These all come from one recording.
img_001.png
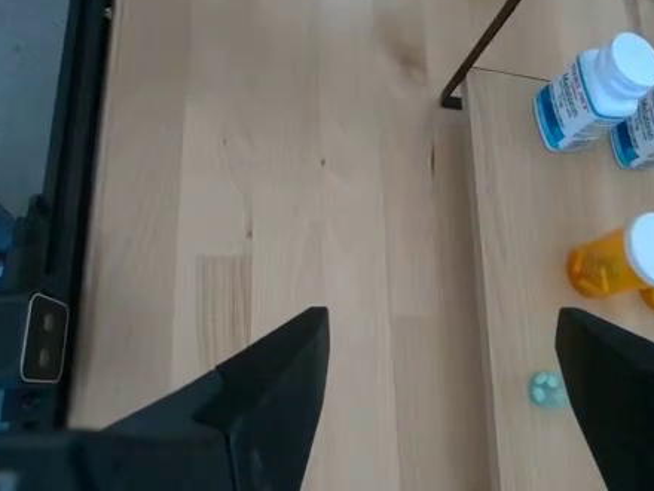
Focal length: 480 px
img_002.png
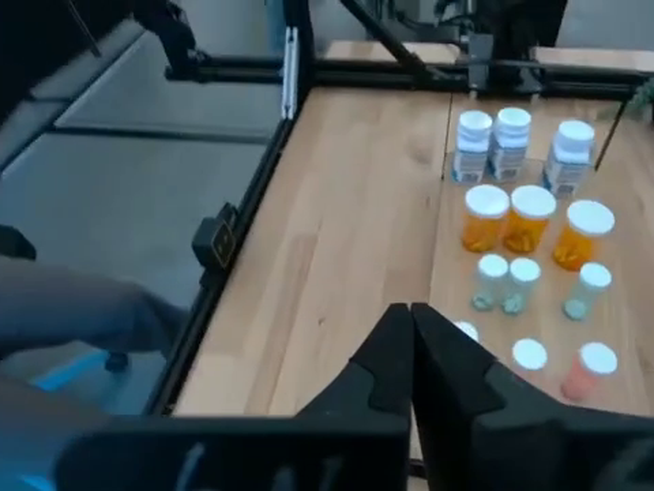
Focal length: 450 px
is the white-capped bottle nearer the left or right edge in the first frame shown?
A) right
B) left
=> A
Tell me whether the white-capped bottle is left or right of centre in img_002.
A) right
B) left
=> A
